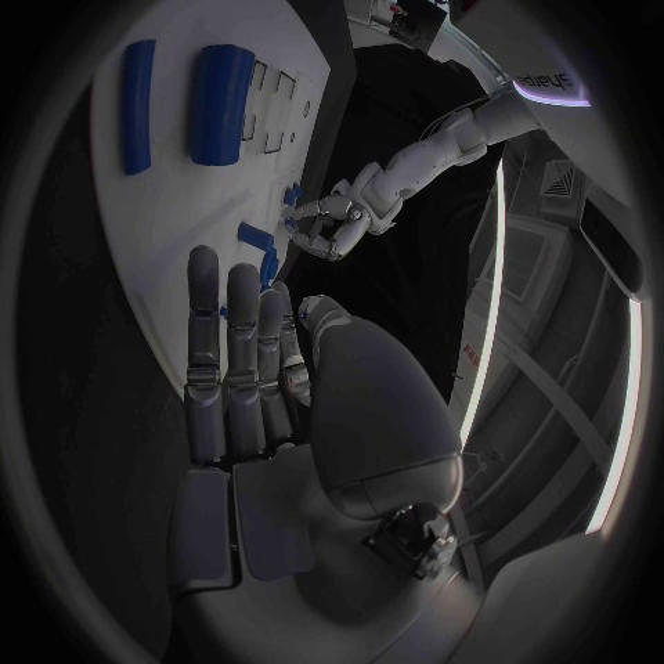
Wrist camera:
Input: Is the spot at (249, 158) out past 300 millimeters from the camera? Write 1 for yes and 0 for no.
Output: 0
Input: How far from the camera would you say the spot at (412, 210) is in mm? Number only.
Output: 919
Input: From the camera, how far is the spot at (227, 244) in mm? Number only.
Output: 157
